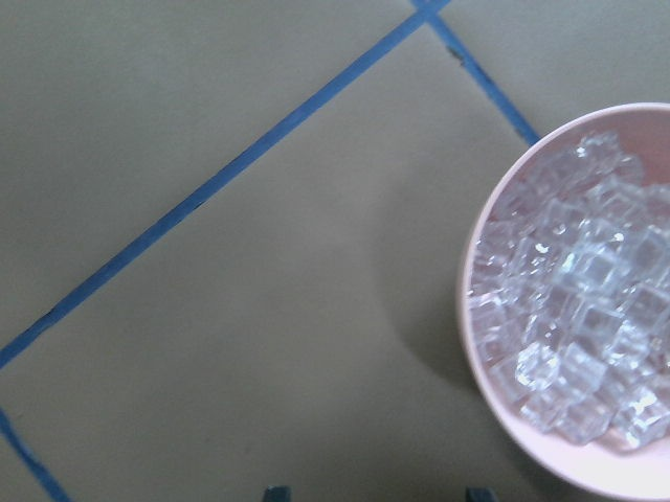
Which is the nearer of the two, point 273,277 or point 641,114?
point 641,114

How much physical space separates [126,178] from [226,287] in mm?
103

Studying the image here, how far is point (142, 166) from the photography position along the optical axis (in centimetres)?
33.8

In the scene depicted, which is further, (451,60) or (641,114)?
(451,60)

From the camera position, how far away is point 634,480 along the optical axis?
0.888 feet

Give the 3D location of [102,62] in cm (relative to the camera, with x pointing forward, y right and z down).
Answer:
(34.0, -16.5, -13.2)

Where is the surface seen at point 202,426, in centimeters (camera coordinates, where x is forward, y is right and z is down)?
(33.1, -9.1, 12.1)

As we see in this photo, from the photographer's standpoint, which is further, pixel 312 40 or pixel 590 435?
pixel 312 40

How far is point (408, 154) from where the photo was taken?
346 millimetres

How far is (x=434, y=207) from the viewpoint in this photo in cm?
34.4

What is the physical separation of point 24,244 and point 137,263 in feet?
0.26

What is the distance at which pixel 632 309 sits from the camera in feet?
0.93

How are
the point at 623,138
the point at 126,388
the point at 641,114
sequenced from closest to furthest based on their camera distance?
the point at 641,114 < the point at 623,138 < the point at 126,388

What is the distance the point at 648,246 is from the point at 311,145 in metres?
0.22

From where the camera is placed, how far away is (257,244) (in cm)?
33.8

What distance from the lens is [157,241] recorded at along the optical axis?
13.22 inches

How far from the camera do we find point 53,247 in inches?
13.10

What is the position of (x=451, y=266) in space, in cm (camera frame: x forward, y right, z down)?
(34.2, 8.2, 1.2)

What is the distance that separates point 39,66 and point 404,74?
25.8 centimetres

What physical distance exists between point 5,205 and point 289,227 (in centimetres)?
19.6

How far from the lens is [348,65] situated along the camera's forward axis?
0.35m

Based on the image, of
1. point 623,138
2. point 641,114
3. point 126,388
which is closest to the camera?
point 641,114

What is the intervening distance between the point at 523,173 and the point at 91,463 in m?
0.34
